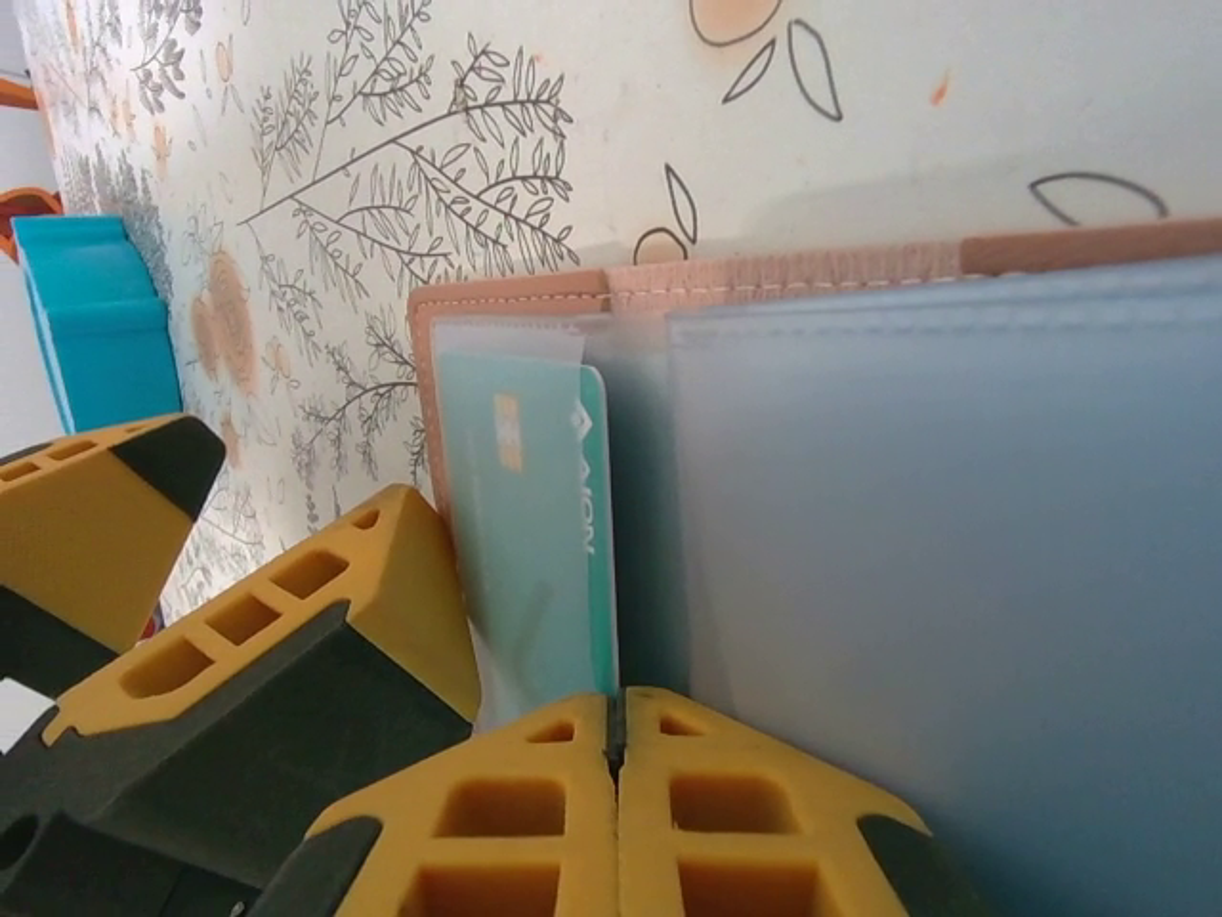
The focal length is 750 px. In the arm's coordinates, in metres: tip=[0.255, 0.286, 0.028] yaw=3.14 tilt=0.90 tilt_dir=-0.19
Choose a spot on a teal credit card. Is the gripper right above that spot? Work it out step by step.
Teal credit card: pixel (524, 421)
Going straight down, the gripper lands at: (677, 699)
Gap right in the image ≈ -0.026 m
Gap up in the image ≈ 0.034 m
Image right, in the arm's axes = (cos(yaw), sin(yaw)) = (cos(3.14), sin(3.14)) = (-1.000, 0.002)
Image up, in the arm's axes = (-sin(yaw), cos(yaw)) = (-0.002, -1.000)
Move = gap right × image right + gap up × image up = -0.026 × (-1.000, 0.002) + 0.034 × (-0.002, -1.000) = (0.026, -0.034) m
New position = tip + move = (0.255, 0.286) + (0.026, -0.034) = (0.281, 0.252) m
Distance to move = √(0.026² + (-0.034)²) = 0.043 m
Lined up (within 0.02 m)? 0.043 ≥ 0.02, so no
